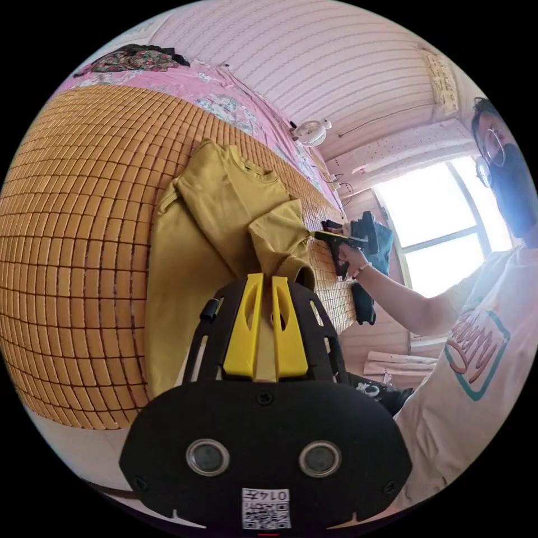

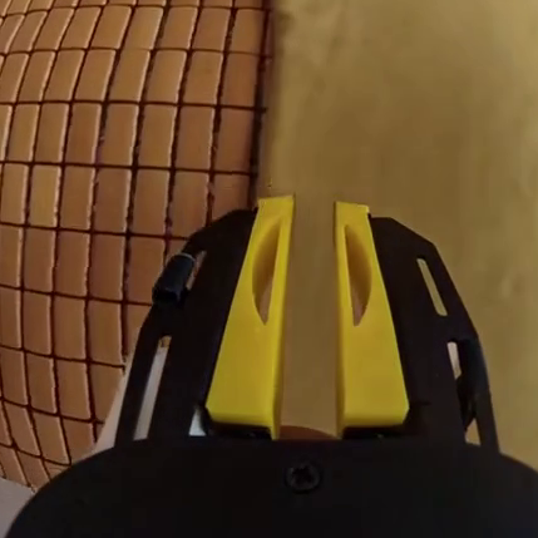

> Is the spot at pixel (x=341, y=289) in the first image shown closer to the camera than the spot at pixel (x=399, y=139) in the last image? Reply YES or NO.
NO
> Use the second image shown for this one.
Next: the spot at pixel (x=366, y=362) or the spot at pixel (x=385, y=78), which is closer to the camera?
spot at pixel (x=366, y=362)
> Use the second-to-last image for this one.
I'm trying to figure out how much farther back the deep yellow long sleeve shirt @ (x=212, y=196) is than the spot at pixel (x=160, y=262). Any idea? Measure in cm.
9.9
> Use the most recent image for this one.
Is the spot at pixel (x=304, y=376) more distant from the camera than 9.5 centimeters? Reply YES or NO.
YES
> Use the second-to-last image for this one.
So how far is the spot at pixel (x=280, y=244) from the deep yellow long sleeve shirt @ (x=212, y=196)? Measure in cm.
21.8
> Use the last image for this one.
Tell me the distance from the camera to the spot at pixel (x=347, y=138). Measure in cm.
20.3
